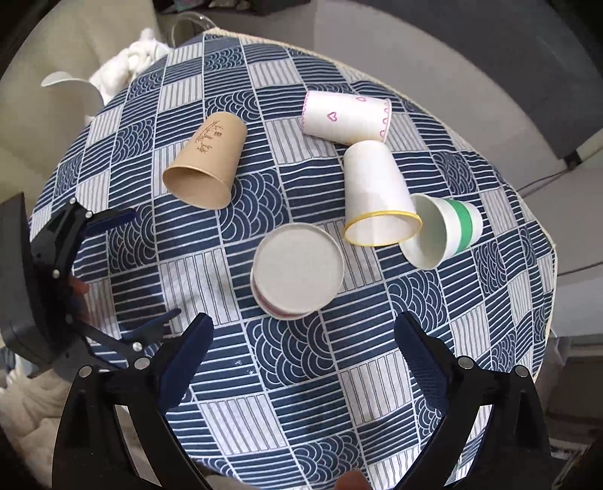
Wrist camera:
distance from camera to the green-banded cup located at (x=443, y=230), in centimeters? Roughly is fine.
19 cm
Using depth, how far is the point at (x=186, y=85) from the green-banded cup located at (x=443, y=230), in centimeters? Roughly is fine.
40 cm
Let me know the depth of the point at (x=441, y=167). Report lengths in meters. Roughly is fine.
0.27 m
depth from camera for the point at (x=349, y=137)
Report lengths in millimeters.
217 mm
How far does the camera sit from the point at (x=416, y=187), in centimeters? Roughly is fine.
26 cm
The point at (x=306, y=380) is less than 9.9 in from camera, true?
yes
